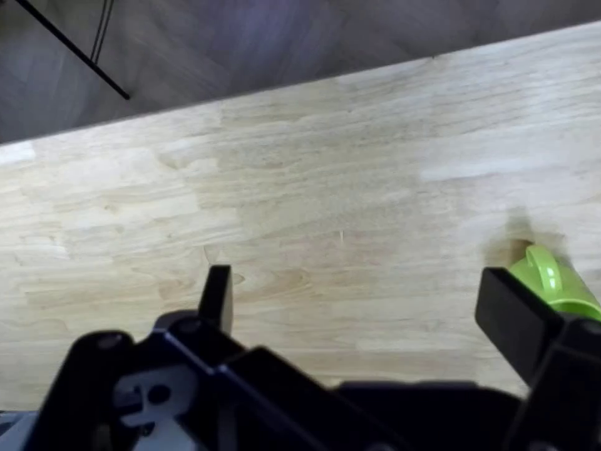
Relative to the spot at pixel [173, 280], how far back does the spot at pixel [137, 82] sit in meters? -> 0.784 m
Estimate the camera's range to the spot at pixel [136, 309]. Answer in meters. -> 0.714 m
What's the camera depth reading for the spot at pixel [81, 137] in meters? -> 0.594 m
What's the camera depth reading for the spot at pixel [508, 238] in meters? -> 0.564 m
Please tell me the depth of the spot at pixel [506, 366] as seen from the camera. Answer in meters. -> 0.650 m
